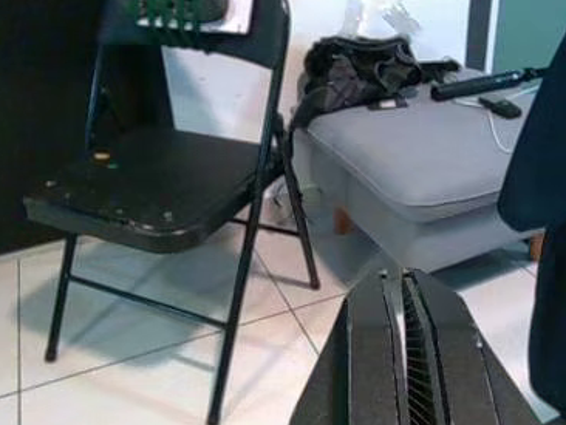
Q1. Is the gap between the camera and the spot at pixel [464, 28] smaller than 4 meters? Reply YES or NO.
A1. YES

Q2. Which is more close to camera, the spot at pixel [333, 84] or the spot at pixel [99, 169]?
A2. the spot at pixel [99, 169]

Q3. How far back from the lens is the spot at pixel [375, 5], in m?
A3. 1.27 meters

